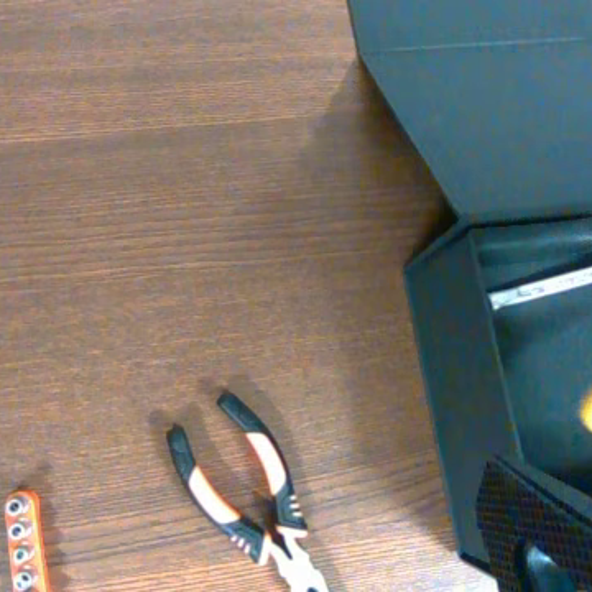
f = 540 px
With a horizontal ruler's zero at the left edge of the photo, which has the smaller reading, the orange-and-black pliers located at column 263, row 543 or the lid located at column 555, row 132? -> the orange-and-black pliers
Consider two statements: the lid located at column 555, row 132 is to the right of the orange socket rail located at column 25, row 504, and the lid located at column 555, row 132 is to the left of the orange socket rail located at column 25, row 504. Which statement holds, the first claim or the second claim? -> the first claim
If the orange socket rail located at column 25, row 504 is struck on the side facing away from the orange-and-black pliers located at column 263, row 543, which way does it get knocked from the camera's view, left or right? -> right
